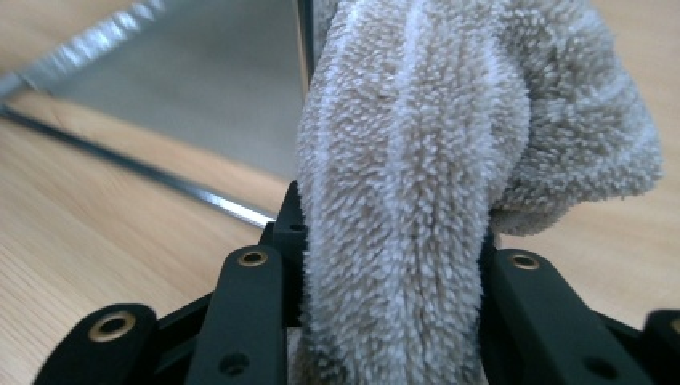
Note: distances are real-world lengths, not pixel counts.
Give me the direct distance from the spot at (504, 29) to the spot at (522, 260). approximately 48 mm
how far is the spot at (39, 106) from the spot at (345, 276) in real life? approximately 275 mm
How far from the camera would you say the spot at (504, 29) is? approximately 70 mm
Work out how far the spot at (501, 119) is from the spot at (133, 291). approximately 163 mm
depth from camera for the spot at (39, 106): approximately 235 mm
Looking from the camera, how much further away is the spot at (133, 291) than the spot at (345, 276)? approximately 87 mm
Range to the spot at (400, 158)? approximately 66 mm
